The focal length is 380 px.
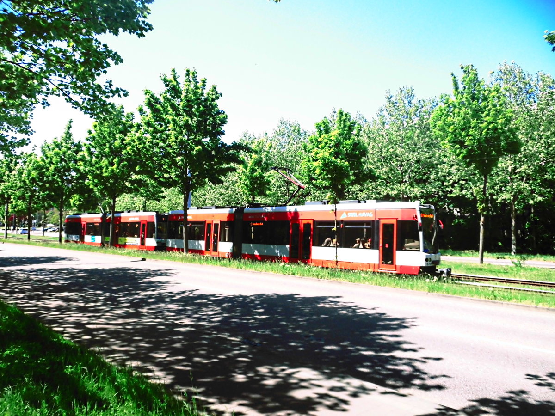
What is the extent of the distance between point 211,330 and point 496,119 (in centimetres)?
2058

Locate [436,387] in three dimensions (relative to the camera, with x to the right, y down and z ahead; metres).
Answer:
(2.07, 2.33, 5.00)

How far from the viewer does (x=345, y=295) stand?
38.5ft

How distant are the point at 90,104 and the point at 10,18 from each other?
2.97 metres

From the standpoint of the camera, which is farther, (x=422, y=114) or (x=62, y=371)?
(x=422, y=114)

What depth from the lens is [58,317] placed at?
331 inches

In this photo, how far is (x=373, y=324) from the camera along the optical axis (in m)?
8.13

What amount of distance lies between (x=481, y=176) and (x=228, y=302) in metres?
26.9

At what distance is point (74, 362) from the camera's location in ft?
16.8

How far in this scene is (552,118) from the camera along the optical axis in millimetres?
29969

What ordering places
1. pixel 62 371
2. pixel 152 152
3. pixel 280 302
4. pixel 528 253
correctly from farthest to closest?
pixel 528 253 > pixel 152 152 > pixel 280 302 > pixel 62 371

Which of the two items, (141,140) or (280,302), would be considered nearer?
(280,302)

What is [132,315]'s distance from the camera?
8.72m

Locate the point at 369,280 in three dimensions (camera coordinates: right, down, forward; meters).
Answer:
(3.36, 2.65, 14.06)

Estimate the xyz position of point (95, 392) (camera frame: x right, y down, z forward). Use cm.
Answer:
(-199, 202, 421)

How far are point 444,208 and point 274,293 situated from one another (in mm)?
36220

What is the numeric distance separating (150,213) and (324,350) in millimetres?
27419

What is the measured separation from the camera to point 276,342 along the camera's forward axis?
22.6 ft

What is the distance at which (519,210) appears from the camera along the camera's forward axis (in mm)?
34938

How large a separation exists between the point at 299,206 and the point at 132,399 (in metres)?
16.7

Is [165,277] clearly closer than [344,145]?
Yes

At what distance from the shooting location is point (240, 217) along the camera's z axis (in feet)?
77.3

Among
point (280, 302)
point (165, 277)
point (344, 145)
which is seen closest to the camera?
point (280, 302)
